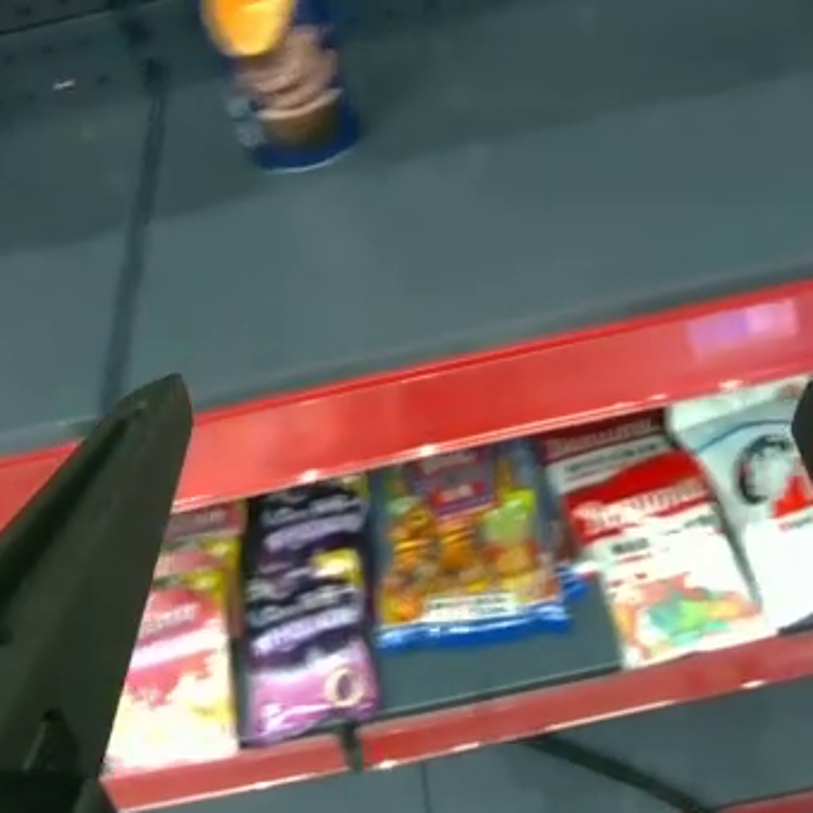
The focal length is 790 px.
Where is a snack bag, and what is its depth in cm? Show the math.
Position in the image: (304, 587)
Edges: (245, 612), (366, 607)
Size in the image = √((366 - 245)² + (612 - 607)²) = 121 px
Actual size ≈ 11.4 cm
Depth = focal length · actual size / size in the image = 790 · 11.4 / 121 = 74.4 cm
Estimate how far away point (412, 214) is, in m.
0.382
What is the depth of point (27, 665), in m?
0.076
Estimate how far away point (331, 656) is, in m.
0.675
